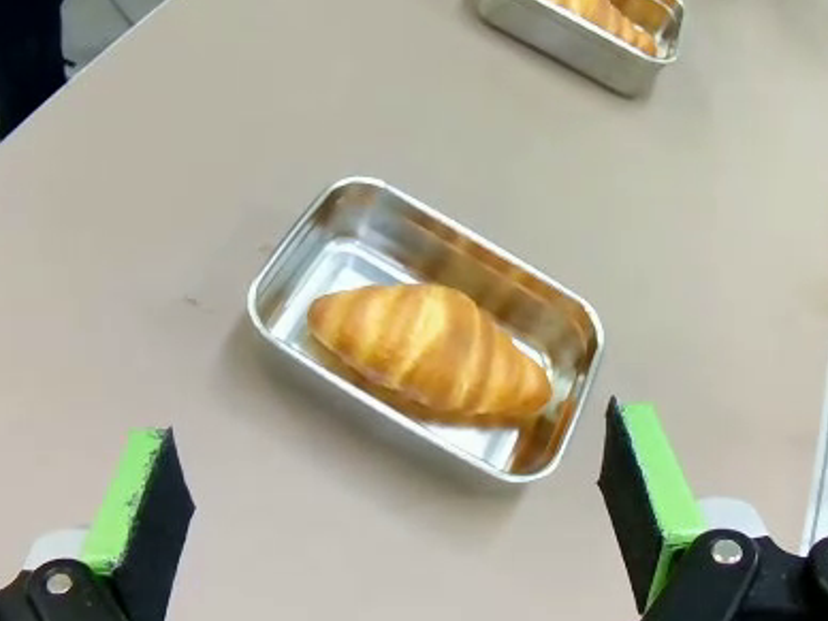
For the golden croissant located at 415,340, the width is 71 millimeters.
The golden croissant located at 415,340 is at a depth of 422 millimeters.
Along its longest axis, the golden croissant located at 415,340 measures 138 millimeters.
